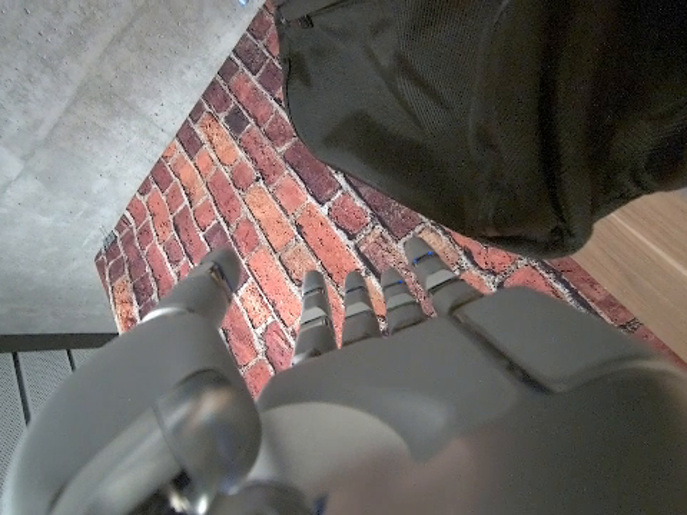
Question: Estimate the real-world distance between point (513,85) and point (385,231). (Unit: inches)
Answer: About 19.6 in apart.

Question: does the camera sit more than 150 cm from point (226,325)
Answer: no

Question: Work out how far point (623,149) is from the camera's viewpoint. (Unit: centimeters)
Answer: Estimated at 14.1 cm.

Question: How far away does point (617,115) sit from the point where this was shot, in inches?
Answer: Roughly 5.1 in from the viewpoint.

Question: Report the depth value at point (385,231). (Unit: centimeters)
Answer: Close to 62.3 cm.

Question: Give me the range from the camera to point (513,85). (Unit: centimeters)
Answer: Depth: 12.6 cm.

